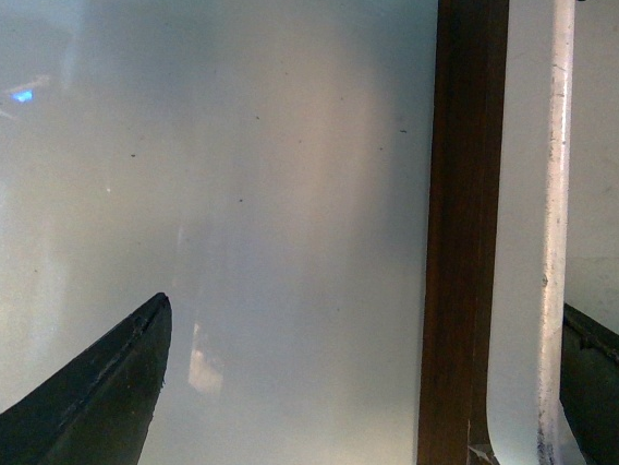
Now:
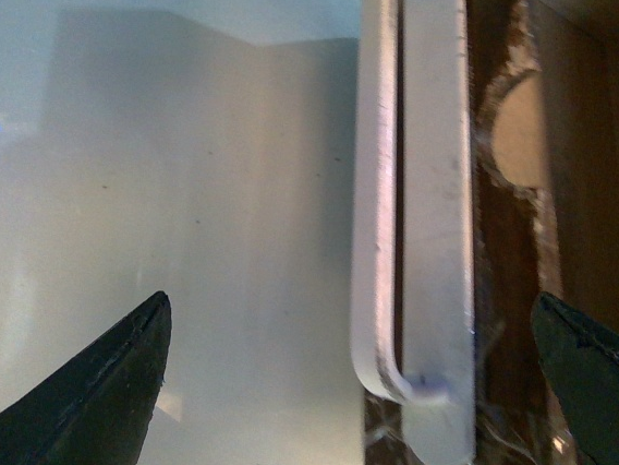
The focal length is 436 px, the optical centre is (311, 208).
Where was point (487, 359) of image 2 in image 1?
moved
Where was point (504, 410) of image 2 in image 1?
moved
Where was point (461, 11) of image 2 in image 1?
out of view
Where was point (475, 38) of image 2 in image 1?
out of view
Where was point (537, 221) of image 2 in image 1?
out of view
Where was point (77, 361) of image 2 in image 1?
on the gripper
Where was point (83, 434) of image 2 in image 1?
on the gripper
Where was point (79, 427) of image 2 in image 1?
on the gripper
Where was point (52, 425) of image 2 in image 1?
on the gripper
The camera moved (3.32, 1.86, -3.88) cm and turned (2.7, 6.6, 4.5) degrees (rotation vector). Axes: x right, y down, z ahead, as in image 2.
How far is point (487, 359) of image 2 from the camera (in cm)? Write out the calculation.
Same point in image 1: it moved, so can't triangulate
Depth by eye ≈ 13.5 cm
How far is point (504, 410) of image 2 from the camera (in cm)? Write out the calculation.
Same point in image 1: it moved, so can't triangulate
Depth by eye ≈ 12.7 cm
